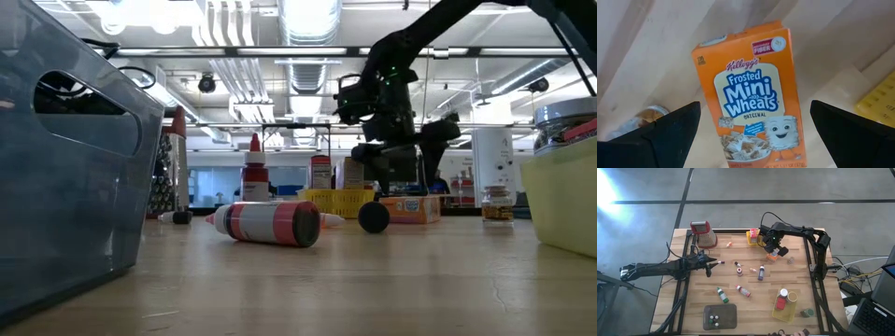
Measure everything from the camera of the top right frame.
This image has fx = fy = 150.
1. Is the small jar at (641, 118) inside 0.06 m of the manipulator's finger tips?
no
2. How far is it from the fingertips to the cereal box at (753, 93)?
13 mm
